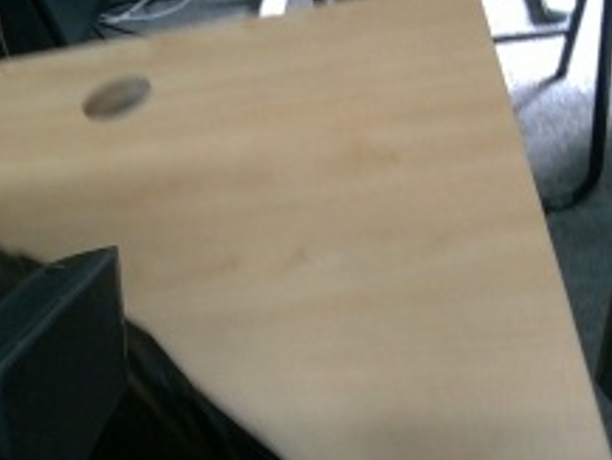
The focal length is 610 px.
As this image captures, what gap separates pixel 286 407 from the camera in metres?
0.232

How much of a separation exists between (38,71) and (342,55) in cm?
24.7

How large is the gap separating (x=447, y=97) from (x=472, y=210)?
9.0 cm

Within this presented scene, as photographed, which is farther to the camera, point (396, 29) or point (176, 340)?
point (396, 29)

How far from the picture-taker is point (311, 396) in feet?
0.764

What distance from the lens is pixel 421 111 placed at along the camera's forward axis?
13.47 inches

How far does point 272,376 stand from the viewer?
24.3 cm

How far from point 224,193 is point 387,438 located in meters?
0.165

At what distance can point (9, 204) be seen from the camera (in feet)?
1.198

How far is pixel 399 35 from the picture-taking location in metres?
0.402

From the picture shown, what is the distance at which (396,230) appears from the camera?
11.19 inches

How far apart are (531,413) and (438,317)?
0.052 m

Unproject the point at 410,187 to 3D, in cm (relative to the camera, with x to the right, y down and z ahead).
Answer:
(5.1, -2.0, 30.1)

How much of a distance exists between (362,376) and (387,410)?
1.8 centimetres

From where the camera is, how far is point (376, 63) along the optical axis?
0.385 metres

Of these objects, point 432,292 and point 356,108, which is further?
point 356,108

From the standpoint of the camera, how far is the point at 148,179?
35.2cm

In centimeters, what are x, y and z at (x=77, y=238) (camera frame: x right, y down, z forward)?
(-12.4, 0.5, 32.9)

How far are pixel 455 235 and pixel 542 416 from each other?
0.091 metres

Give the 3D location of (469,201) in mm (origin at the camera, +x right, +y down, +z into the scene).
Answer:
(76, -13, 287)

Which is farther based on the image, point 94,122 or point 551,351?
point 94,122
